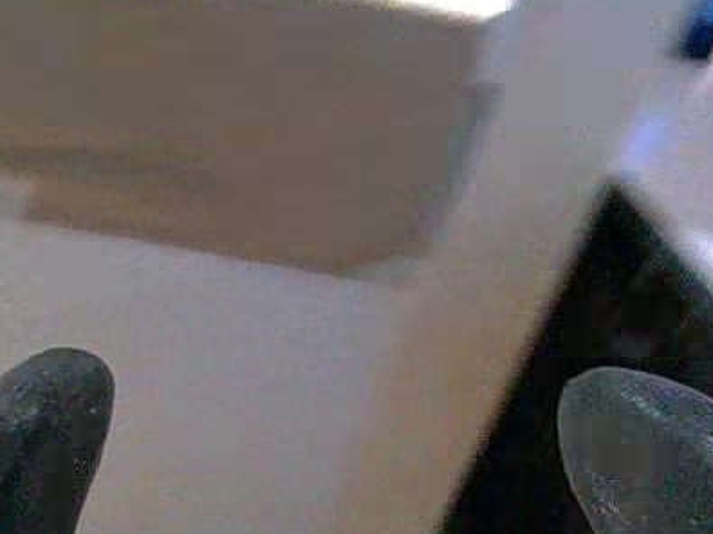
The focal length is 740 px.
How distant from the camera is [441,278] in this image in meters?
0.528

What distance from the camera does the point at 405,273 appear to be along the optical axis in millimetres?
524

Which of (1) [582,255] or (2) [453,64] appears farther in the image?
(1) [582,255]

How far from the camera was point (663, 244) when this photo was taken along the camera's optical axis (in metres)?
0.454

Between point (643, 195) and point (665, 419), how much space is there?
1.403 ft

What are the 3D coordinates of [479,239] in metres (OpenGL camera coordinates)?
(0.082, 0.018, -0.513)

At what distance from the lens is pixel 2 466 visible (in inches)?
2.56

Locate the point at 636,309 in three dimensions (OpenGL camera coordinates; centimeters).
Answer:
(17.7, -2.8, -48.5)

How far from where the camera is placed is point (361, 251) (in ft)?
1.675

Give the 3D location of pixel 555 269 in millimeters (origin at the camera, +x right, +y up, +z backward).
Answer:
(137, -3, -530)

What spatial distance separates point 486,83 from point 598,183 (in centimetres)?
10.6

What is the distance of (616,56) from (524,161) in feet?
0.255

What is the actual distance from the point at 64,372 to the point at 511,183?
43.5 centimetres

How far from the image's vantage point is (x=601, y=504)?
0.309ft

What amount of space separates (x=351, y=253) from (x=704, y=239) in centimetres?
21.3

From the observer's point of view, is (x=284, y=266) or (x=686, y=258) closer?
(x=686, y=258)

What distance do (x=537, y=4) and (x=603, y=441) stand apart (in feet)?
1.271

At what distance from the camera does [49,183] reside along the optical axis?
18.36 inches

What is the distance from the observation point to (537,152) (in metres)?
0.483

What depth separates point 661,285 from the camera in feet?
1.492
